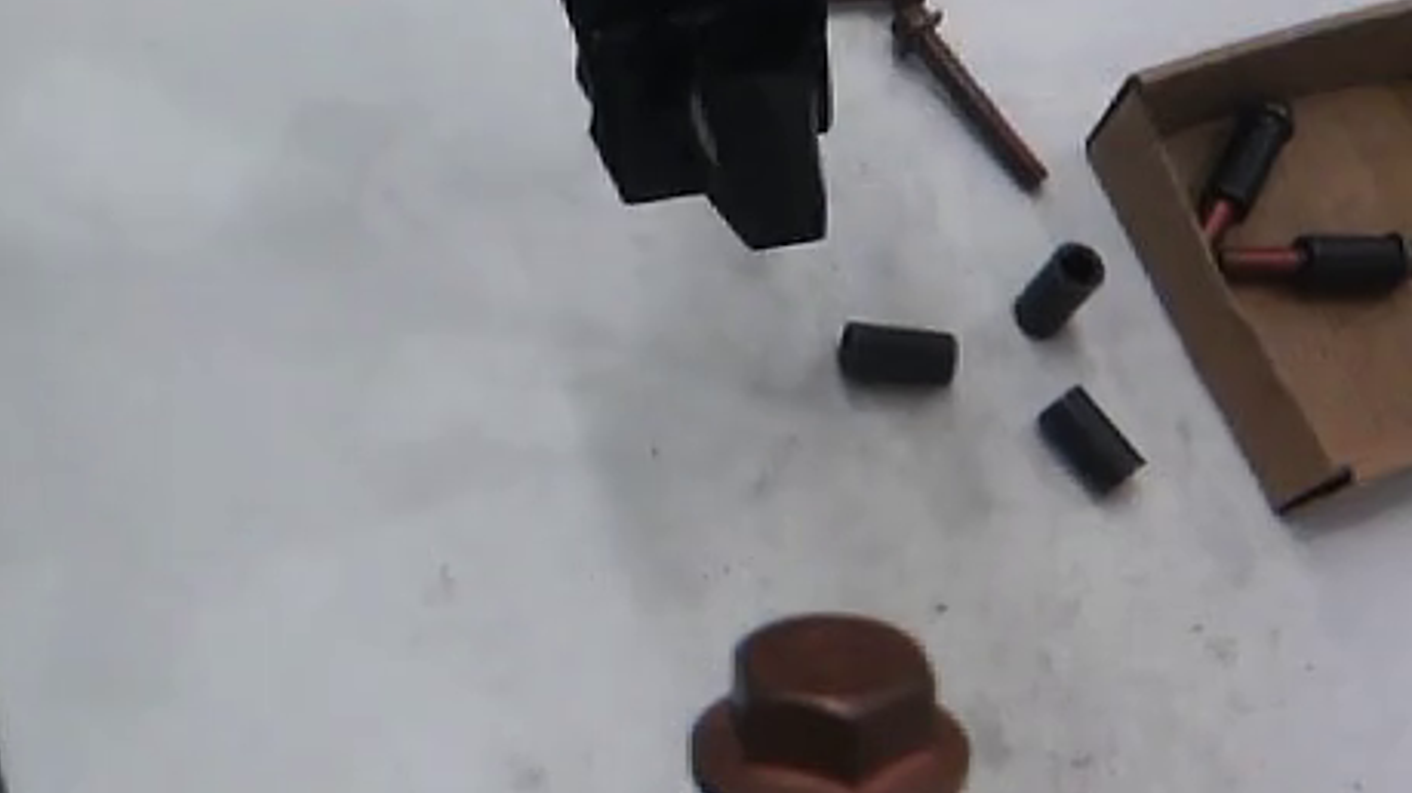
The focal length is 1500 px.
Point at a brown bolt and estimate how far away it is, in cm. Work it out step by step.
Location: (912, 23)
Edges: (901, 8), (1028, 193)
Size in the image = sqrt((1028 - 901)^2 + (193 - 8)^2) = 224 px
Actual size ≈ 7.5 cm
Depth = focal length * actual size / size in the image = 1500 * 7.5 / 224 = 50.2 cm
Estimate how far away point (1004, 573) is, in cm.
46.5
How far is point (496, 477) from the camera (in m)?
0.434
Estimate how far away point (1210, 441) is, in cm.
50.0
